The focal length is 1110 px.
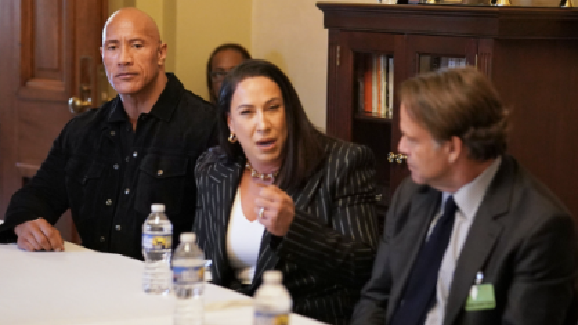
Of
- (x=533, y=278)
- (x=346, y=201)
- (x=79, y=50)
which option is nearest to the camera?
(x=533, y=278)

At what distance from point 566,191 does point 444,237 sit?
1419 mm

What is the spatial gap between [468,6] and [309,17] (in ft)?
5.70

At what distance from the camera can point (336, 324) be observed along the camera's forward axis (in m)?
3.19

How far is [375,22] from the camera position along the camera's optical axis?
4238 millimetres

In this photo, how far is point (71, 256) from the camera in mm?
3420

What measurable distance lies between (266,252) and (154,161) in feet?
2.99

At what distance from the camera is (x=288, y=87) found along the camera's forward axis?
3.36 meters

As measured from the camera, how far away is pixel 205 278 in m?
2.89

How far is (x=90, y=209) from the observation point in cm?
407

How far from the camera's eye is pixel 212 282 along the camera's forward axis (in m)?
3.30

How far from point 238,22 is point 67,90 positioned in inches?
42.7

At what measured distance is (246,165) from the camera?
3.48 m

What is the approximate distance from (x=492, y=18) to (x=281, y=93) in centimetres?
88

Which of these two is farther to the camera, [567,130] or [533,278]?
[567,130]

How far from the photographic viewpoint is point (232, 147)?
3.47m

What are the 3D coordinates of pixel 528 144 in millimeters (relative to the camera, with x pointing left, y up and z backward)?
(-845, 63, -3898)

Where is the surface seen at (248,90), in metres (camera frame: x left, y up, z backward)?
(0.12, 0.22, -3.33)

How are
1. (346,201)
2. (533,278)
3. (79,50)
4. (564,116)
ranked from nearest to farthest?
(533,278) < (346,201) < (564,116) < (79,50)

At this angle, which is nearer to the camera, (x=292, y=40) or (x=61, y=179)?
(x=61, y=179)

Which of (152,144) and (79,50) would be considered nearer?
(152,144)

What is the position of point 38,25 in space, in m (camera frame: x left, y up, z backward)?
(1.22, 0.67, -5.42)

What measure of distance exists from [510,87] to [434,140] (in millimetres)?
1274
